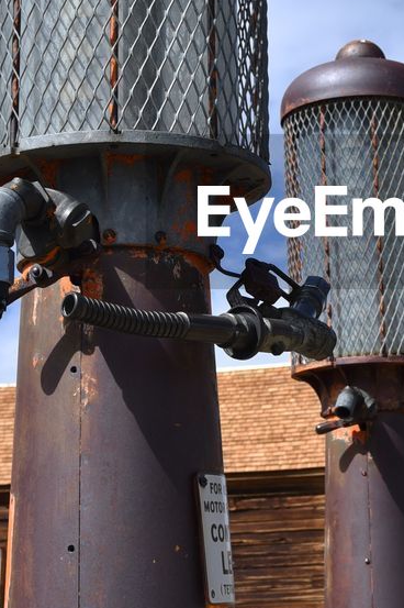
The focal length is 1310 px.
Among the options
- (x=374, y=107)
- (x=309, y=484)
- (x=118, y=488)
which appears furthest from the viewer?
(x=309, y=484)

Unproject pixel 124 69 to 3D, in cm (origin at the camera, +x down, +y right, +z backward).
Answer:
(-72, -24, -401)

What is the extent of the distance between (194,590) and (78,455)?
0.51 m

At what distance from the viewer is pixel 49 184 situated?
4.09m

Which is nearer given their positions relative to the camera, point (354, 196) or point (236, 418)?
point (354, 196)

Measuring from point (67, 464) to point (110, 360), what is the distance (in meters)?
0.32

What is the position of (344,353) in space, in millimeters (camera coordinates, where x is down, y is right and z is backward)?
(305, 881, -8104)

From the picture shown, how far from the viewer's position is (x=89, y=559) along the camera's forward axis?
149 inches

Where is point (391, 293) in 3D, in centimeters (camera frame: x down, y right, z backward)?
(-7, 119, -820)

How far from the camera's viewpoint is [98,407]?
12.7 feet

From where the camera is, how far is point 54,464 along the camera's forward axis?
3.89 metres

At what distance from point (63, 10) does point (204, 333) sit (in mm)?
1124

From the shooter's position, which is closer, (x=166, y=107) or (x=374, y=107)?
(x=166, y=107)

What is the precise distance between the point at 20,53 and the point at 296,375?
4516mm

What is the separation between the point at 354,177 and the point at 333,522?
2.17 meters

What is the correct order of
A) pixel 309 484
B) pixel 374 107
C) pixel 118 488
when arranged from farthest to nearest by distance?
pixel 309 484 > pixel 374 107 > pixel 118 488

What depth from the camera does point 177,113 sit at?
4.02 metres

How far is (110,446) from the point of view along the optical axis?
3.85 m

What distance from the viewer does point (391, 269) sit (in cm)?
827

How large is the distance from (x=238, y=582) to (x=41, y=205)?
56.2 feet

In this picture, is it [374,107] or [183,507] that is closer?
[183,507]

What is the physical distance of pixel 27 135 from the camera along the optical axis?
13.4 feet

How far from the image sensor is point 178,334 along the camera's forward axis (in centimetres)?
380
